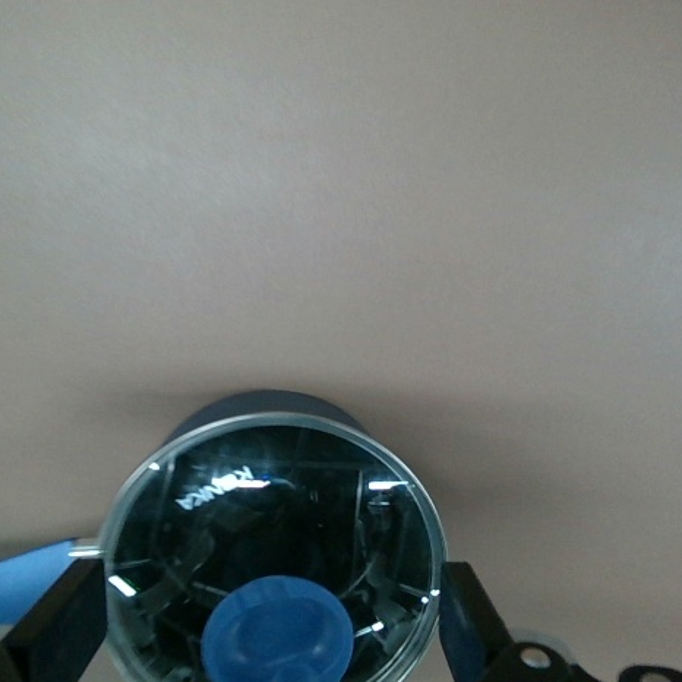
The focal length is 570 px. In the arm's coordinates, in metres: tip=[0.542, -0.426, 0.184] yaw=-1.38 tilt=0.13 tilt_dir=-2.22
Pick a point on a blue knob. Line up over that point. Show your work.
Blue knob: pixel (278, 644)
Going straight down, the gripper lands at: (269, 445)
Gap right in the picture ~ 0.001 m
Gap up in the picture ~ -0.069 m
Picture right, in the arm's axes = (cos(yaw), sin(yaw)) = (cos(-1.38), sin(-1.38)) = (0.190, -0.982)
Picture up, in the arm's axes = (-sin(yaw), cos(yaw)) = (0.982, 0.190)
Move = gap right * picture right + gap up * picture up = 0.001 * (0.190, -0.982) + (-0.069) * (0.982, 0.190) = (-0.068, -0.014) m
Target = tip + move = (0.542, -0.426) + (-0.068, -0.014) = (0.474, -0.440) m
Distance to move = sqrt((-0.068)**2 + (-0.014)**2) = 0.069 m
Lined up before moving (within 0.02 m)? 0.069 >= 0.02, so no
